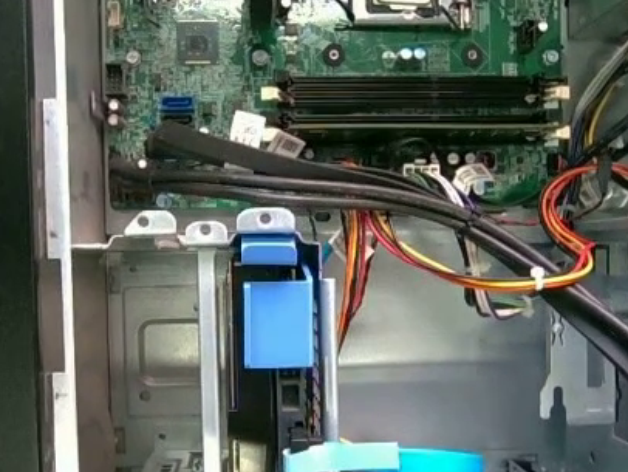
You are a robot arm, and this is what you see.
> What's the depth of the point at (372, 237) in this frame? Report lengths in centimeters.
34.2
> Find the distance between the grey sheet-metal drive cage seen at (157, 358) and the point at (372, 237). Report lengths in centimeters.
13.6
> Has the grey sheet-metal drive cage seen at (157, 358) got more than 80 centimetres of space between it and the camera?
nope
